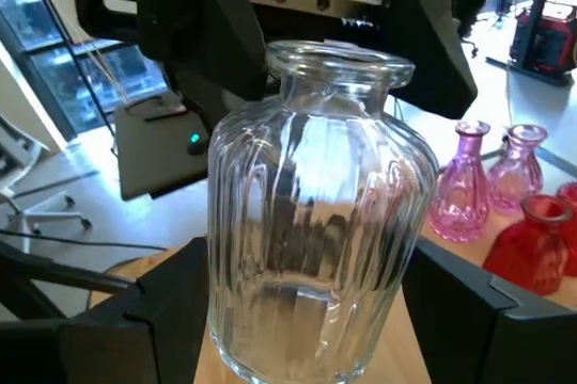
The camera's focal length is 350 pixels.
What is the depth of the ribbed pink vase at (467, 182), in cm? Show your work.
Actual size ≈ 14.5 cm
Endpoints: (450, 239), (486, 124)
Size in the image = √((486 - 450)² + (239 - 124)²) = 121 px
Distance = focal length · actual size / size in the image = 350 · 14.5 / 121 = 41.9 cm
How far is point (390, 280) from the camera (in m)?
0.086
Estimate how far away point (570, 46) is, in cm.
250.8
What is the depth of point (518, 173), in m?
0.420
